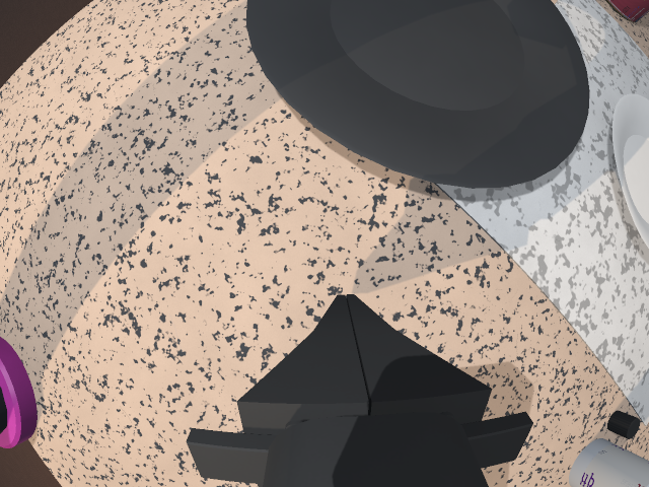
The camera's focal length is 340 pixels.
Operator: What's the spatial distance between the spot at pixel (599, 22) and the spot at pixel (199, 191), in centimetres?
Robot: Just about 41.0 centimetres.
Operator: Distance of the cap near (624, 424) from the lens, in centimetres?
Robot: Roughly 15.4 centimetres from the viewpoint.
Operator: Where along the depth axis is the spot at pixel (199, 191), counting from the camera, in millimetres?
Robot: Estimated at 180 millimetres.
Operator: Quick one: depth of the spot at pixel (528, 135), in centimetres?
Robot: Roughly 17.5 centimetres.
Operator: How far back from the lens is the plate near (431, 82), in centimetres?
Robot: 18.5 centimetres or so.
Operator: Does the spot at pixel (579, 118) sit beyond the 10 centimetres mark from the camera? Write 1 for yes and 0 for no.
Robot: 1
